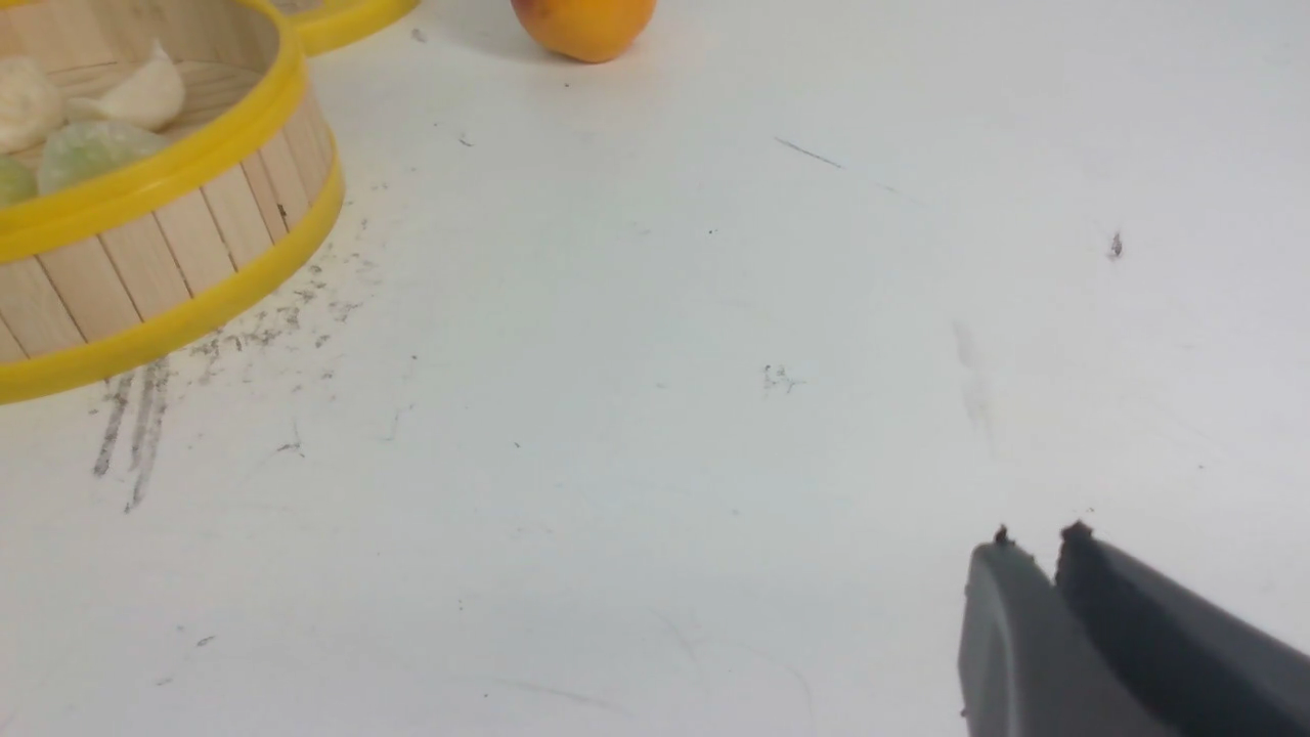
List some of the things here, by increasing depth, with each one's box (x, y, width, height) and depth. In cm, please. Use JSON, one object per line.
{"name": "yellow bamboo steamer basket", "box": [0, 0, 344, 402], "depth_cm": 31.4}
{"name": "pale green dumpling", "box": [37, 121, 132, 75], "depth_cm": 34.1}
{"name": "pale green dumpling", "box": [0, 156, 37, 52], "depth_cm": 34.3}
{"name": "white dumpling", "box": [67, 40, 118, 91], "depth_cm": 39.2}
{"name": "white dumpling", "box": [0, 56, 64, 98], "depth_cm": 39.4}

